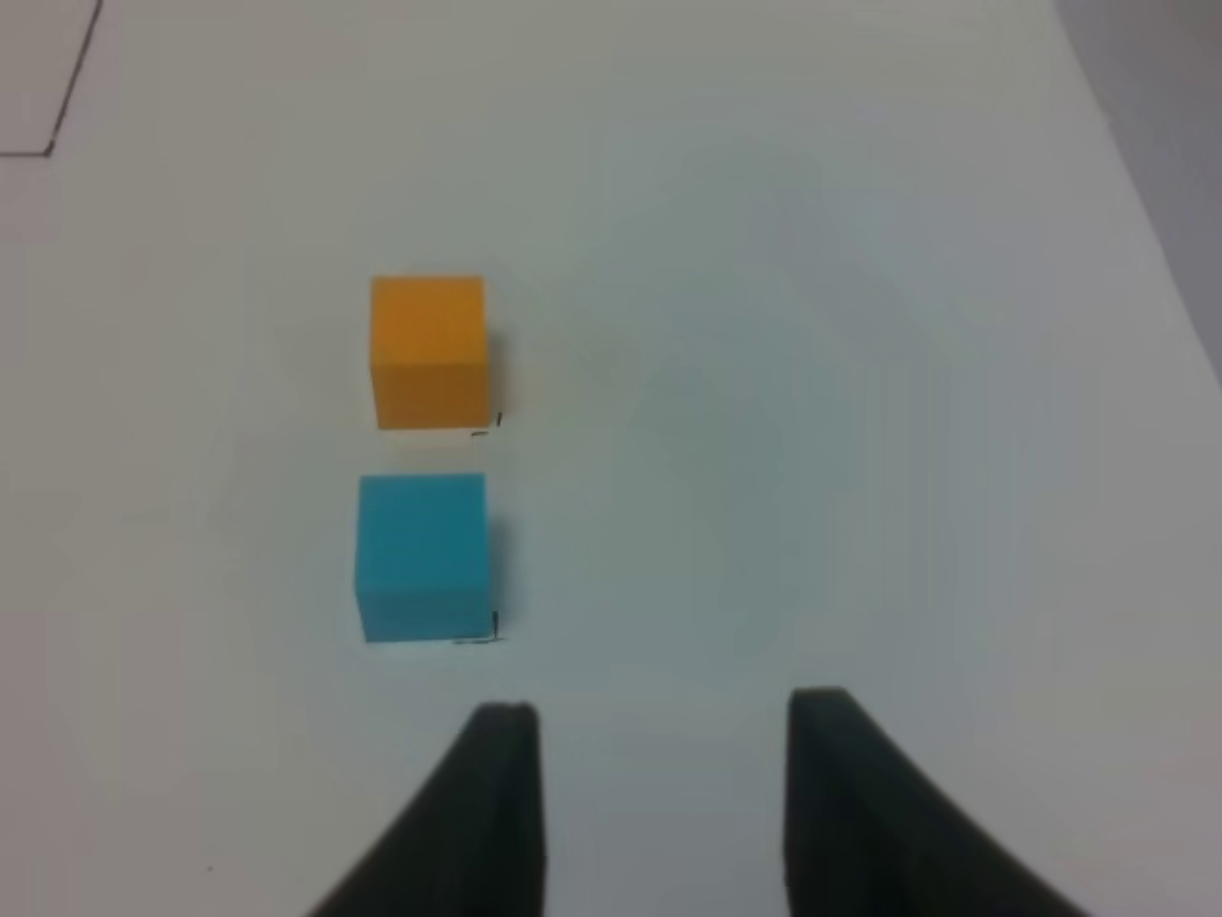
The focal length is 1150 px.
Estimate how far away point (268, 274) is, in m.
0.470
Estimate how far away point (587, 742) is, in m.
0.363
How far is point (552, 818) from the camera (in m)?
0.349
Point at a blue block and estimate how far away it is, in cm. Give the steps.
Position in the image: (424, 556)
Edge pixels: (422, 476), (426, 640)
Size in the image = √((426 − 422)² + (640 − 476)²) = 164 px
Real size ≈ 5.4 cm
Depth = focal length × real size ÷ size in the image = 1150 × 5.4 ÷ 164 = 37.9 cm
